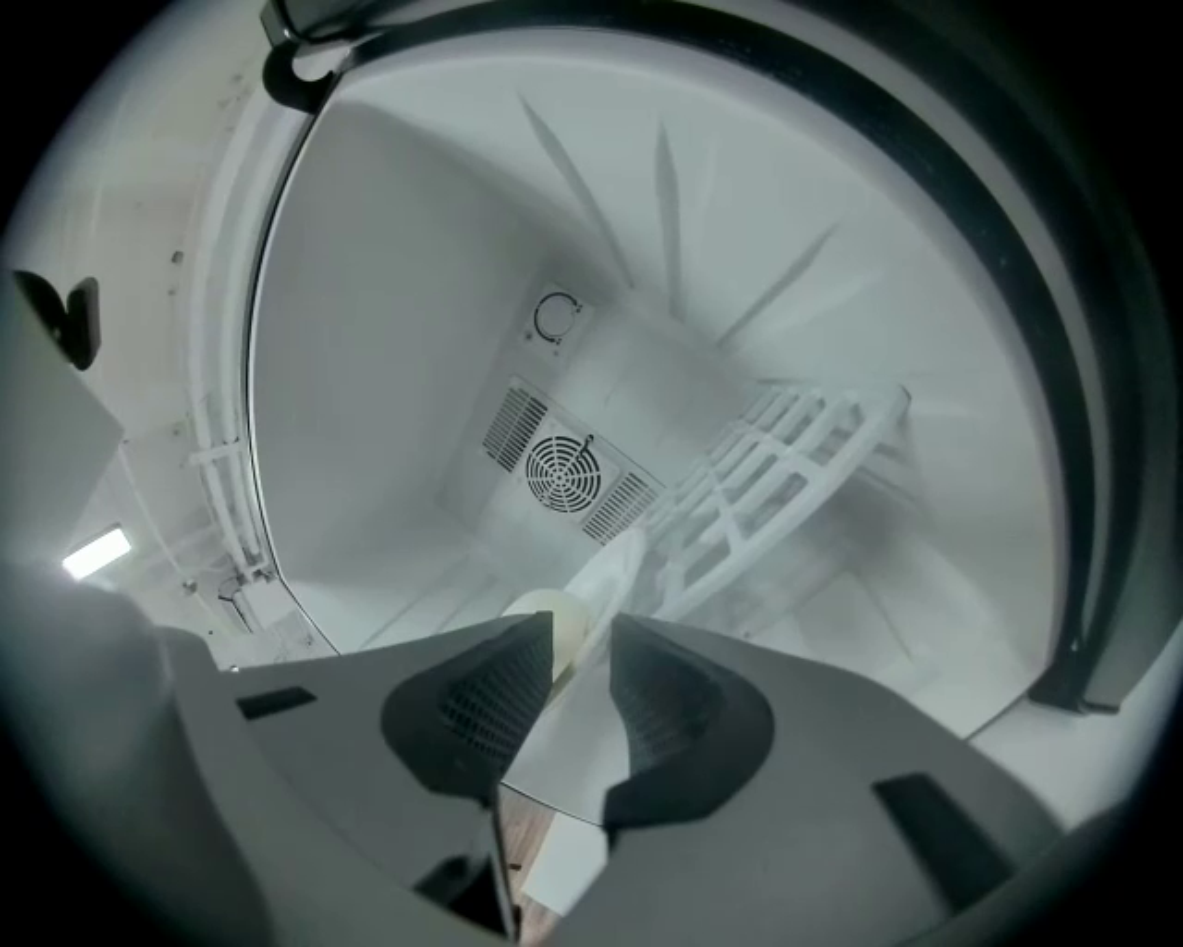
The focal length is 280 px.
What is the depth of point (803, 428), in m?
0.098
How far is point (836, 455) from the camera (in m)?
0.066
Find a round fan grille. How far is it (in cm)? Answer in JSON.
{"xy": [561, 465], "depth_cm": 27.2}
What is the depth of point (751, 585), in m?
0.254
